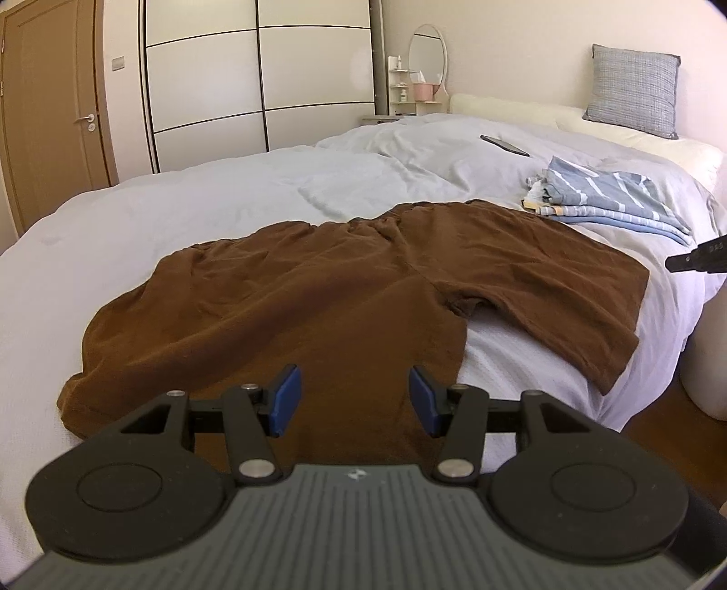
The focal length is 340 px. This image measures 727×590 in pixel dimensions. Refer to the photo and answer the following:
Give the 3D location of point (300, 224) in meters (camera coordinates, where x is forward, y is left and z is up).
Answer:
(0.410, 0.070, 0.082)

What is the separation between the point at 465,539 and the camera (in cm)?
3.9

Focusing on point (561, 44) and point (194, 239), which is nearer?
point (194, 239)

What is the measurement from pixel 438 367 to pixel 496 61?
197.2 cm

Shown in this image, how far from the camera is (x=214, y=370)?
7.25 inches

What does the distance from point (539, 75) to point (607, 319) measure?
166.5 centimetres

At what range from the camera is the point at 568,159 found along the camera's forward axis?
30.48 inches

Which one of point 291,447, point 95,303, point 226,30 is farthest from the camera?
point 226,30

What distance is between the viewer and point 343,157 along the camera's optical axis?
3.148ft

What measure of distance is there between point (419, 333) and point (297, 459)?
0.115 m

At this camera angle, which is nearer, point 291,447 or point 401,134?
point 291,447

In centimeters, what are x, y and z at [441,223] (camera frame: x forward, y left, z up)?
(38.8, -10.3, 8.0)

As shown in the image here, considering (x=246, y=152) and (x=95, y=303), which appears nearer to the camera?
(x=95, y=303)

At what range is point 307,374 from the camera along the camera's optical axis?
18.8 centimetres

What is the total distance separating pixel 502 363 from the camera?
0.669ft

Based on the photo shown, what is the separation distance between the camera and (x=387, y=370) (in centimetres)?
19.1

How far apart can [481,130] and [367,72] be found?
1854 mm

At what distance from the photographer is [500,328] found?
0.749 ft

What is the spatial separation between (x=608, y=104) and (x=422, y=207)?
1.162 m

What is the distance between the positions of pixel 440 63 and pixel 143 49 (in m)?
2.037

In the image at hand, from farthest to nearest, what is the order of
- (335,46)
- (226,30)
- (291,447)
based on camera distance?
(335,46) > (226,30) > (291,447)

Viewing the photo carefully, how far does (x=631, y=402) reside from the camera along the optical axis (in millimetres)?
255

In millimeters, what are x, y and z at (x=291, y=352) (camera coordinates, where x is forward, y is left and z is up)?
(201, 40, -39)
